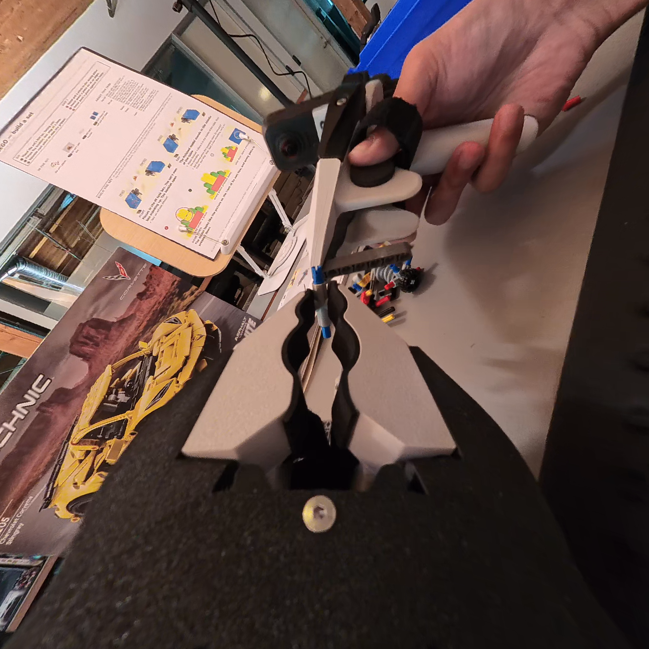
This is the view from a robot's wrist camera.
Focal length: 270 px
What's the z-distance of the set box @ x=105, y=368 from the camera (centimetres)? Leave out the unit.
37.7
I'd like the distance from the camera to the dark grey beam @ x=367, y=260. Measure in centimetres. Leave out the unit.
14.6
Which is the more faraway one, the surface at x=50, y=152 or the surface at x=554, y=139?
surface at x=50, y=152
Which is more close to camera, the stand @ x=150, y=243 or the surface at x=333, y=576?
surface at x=333, y=576
